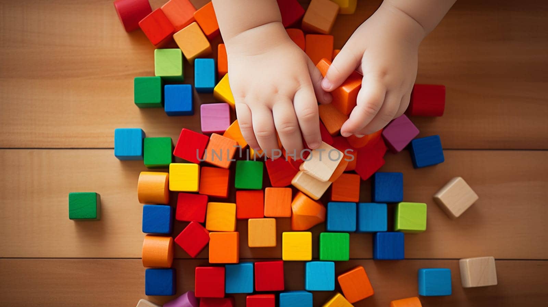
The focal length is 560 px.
- What distance is there between the yellow wooden cube @ (224, 91) and the blue wooden cube @ (434, 282) in cm? A rough figure will do. Reply in plain English.
- The direct distance between the yellow wooden cube @ (224, 91) and the blue wooden cube @ (434, 282) works out to 21 centimeters.
- Give your best guess for how wide the orange wooden cylinder @ (153, 188) is. Measure in cm. A rough figure will do. Reply in plain English.
- The width of the orange wooden cylinder @ (153, 188) is 2 centimeters.
- Planning a pinch grasp on the orange wooden cube @ (356, 284): how wide is it in cm? A rough figure will do. Reply in plain English.
- For the orange wooden cube @ (356, 284), the width is 2 centimeters.
- Tell me the width of the magenta wooden cube @ (399, 133) in the real world. Measure in cm. A rough figure will do. Reply in plain English.
- The magenta wooden cube @ (399, 133) has a width of 3 centimeters.
- please estimate depth for the magenta wooden cube @ (399, 133)
Measure in cm. A rough figure will do. Reply in plain English.
- The camera depth at the magenta wooden cube @ (399, 133) is 42 centimeters.
